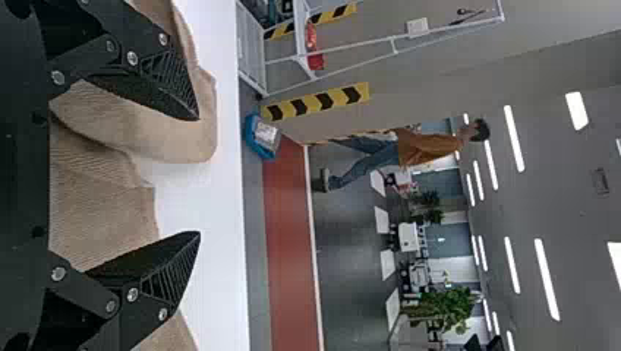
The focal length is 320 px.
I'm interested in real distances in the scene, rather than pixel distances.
Operator: How far is the point at (x=292, y=97) away from the point at (x=365, y=56)?
Robot: 1.9 feet
Operator: Which lies at a shorter distance from the camera: the point at (x=365, y=56) or the point at (x=599, y=94)?
Robot: The point at (x=365, y=56)
Operator: Guess how far the point at (x=407, y=79) is from the lens.
Robot: 6.5 feet
Operator: What's the depth to the point at (x=292, y=97)?
Robot: 7.4 feet
